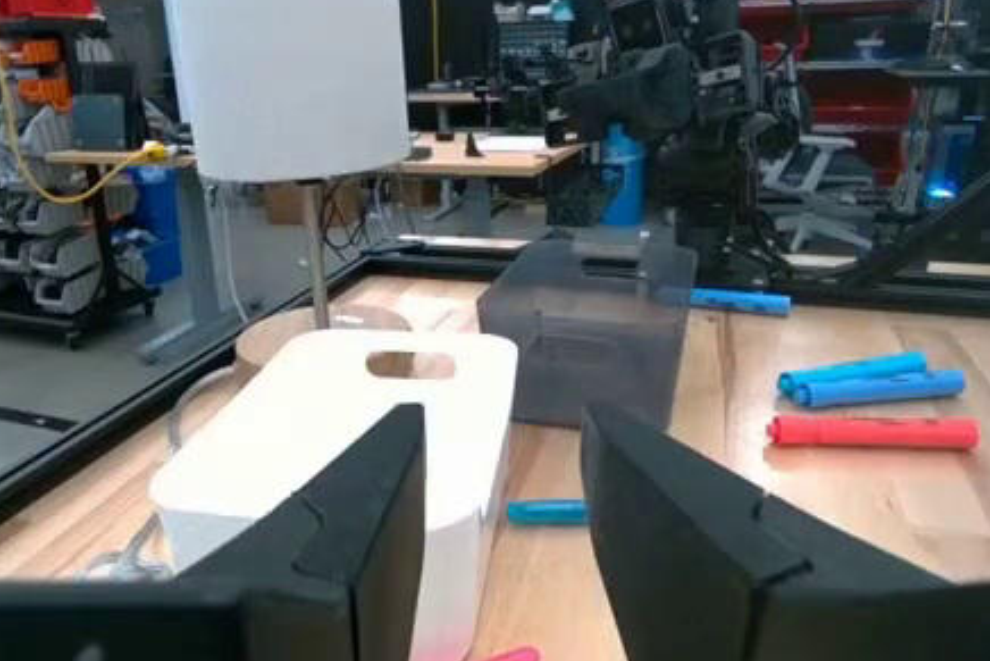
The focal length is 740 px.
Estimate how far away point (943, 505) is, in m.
0.402
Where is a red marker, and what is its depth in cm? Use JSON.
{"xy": [882, 432], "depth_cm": 45.3}
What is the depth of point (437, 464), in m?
0.312
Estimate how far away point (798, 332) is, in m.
0.642
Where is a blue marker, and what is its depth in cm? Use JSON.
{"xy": [932, 385], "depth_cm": 51.3}
